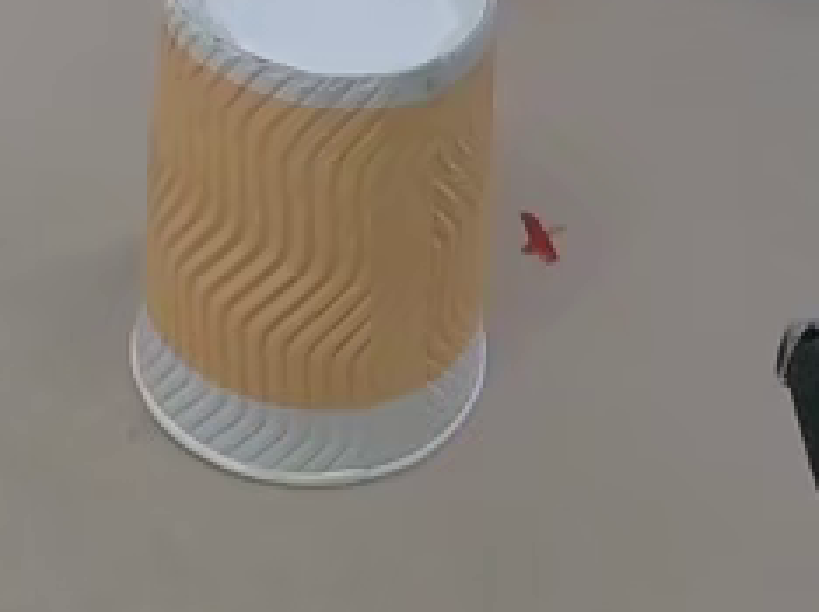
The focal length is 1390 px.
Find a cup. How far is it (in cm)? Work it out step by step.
Location: (309, 337)
Endpoints: (147, 191), (486, 203)
Size in pixels = √((486 - 147)² + (203 - 191)²) = 339 px
Physical size ≈ 5.7 cm
Depth = focal length · physical size / size in pixels = 1390 · 5.7 / 339 = 23.4 cm
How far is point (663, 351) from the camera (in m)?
0.270
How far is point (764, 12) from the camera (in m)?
0.351
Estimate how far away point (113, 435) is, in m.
0.257
